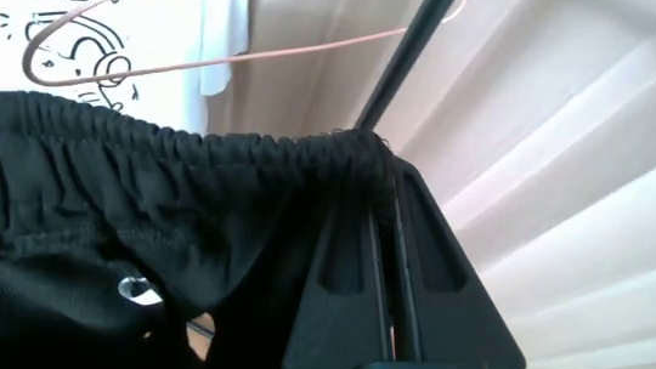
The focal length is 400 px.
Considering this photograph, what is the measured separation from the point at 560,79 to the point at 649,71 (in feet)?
0.314

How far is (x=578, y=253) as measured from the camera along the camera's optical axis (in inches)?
28.34

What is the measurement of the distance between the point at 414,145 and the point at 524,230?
270mm

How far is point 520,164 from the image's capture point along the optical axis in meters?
0.642

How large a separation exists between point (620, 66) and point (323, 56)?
45.9 centimetres

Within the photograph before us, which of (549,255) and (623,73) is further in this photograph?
(549,255)

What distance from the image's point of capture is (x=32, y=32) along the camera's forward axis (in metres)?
0.533

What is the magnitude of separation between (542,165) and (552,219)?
0.132 m

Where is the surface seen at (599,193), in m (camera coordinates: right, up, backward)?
(0.430, -0.014, -0.600)

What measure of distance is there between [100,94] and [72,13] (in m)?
0.130

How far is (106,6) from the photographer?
1.624 feet

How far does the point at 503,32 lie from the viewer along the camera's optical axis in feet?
1.718

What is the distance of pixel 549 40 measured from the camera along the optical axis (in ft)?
1.605

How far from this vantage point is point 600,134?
532mm

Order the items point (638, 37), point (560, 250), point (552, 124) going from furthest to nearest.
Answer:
1. point (560, 250)
2. point (552, 124)
3. point (638, 37)

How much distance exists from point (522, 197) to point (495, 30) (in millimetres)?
310

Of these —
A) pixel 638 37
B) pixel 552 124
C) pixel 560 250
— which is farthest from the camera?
pixel 560 250

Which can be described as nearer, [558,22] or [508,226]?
[558,22]

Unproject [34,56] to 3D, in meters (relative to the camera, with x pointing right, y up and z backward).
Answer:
(-0.407, 0.178, -0.566)

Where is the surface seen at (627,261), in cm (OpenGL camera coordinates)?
(53.7, -13.8, -67.5)

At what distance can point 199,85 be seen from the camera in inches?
26.07

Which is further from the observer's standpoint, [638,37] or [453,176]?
[453,176]

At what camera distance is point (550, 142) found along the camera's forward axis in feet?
1.915
